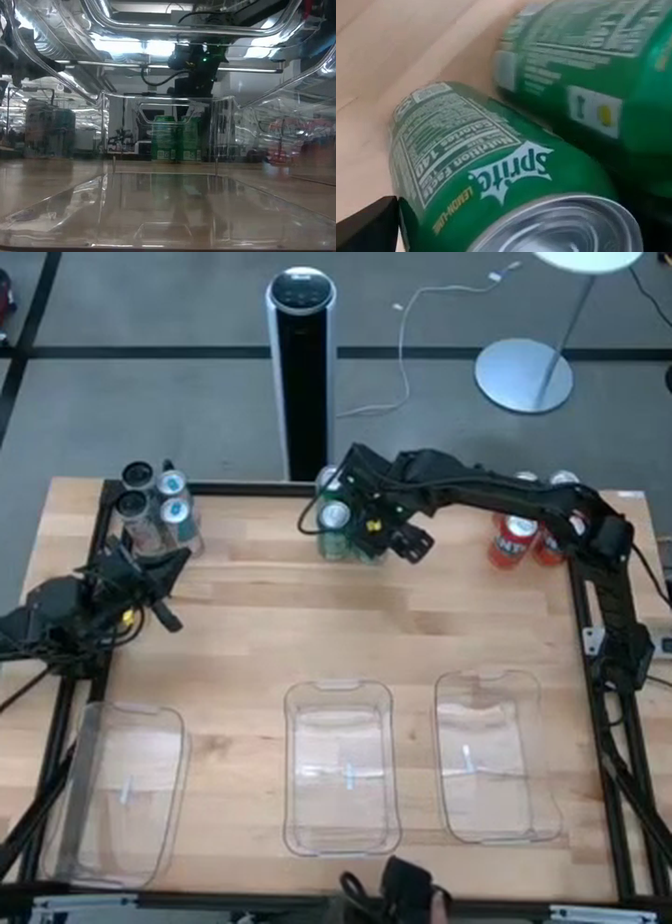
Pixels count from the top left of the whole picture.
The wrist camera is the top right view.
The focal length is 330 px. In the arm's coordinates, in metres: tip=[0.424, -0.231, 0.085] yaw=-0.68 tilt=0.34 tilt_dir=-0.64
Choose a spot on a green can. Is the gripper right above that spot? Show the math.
Green can: at (502, 226)
Where the gripper would land: (503, 212)
Offset right in the image: about -0.013 m
Offset up in the image: about 0.015 m, after correcting for the viewing angle (in raw pixels, the point is below the landing spot)
Image right, in the arm's axes = (cos(yaw), sin(yaw)) = (cos(-0.68), sin(-0.68)) = (0.778, -0.629)
Image up, in the arm's axes = (-sin(yaw), cos(yaw)) = (0.629, 0.778)
Move = offset right * image right + offset up * image up = -0.013 * (0.778, -0.629) + 0.015 * (0.629, 0.778) = (-0.001, 0.020) m
New position = tip + move = (0.424, -0.231) + (-0.001, 0.020) = (0.423, -0.211) m
Length of the move = sqrt((-0.001)^2 + 0.020^2) = 0.02002 m
Lined up (within 0.02 m)? 0.02002 >= 0.02, so no
